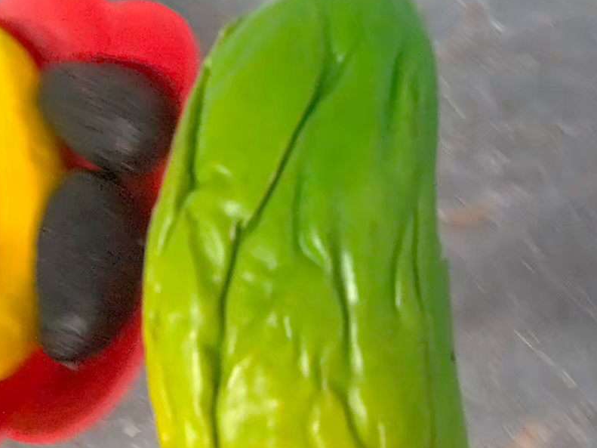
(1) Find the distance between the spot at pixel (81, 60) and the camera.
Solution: It's 31.7 cm away.
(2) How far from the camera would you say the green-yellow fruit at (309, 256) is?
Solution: Its depth is about 6.4 cm.
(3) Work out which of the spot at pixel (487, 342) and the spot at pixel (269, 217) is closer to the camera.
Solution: Looks like the spot at pixel (269, 217).
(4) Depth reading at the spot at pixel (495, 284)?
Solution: Maybe 23.5 cm.
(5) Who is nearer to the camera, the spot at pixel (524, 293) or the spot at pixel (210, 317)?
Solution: Looks like the spot at pixel (210, 317).
